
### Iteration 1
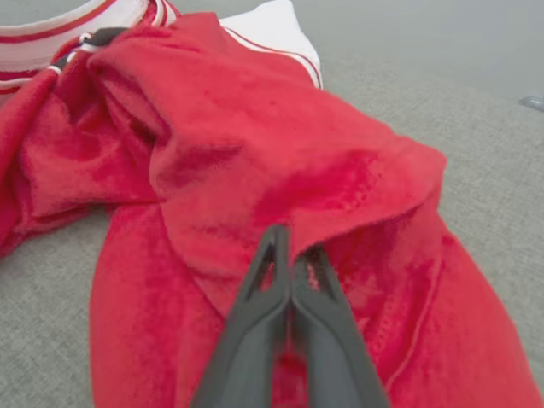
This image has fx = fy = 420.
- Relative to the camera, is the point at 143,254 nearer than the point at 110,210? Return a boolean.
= true
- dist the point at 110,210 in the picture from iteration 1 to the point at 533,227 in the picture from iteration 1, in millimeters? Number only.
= 171
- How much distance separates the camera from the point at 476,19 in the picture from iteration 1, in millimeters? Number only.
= 495

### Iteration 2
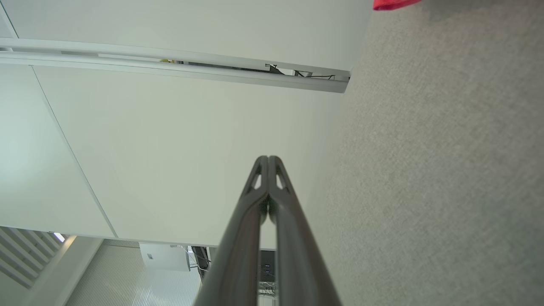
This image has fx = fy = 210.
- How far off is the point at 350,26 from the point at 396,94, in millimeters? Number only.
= 455
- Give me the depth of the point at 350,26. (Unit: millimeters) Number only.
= 557
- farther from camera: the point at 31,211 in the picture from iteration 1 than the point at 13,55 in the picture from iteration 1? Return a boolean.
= false
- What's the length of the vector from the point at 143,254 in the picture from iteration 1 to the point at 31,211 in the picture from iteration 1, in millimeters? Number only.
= 46
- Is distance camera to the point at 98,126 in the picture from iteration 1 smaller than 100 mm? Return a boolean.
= false
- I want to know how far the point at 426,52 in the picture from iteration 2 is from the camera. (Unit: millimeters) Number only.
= 170
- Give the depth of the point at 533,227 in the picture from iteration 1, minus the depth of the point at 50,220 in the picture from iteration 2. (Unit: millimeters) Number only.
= -851
